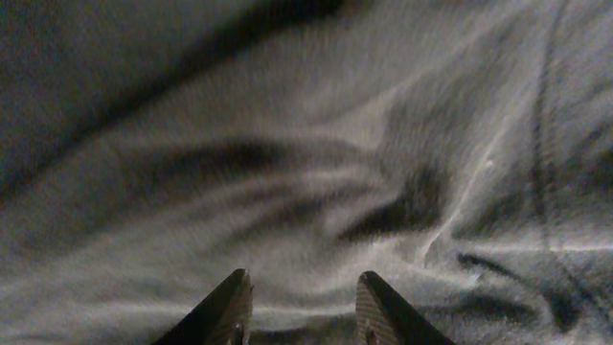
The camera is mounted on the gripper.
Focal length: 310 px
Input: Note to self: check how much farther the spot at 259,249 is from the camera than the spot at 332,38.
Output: About 3.3 centimetres.
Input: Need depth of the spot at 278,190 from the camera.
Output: About 11.3 centimetres.
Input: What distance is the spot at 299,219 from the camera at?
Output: About 11.7 centimetres.
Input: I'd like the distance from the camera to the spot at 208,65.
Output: About 9.8 centimetres.
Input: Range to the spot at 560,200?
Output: About 10.8 centimetres.
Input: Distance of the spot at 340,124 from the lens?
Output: About 10.3 centimetres.
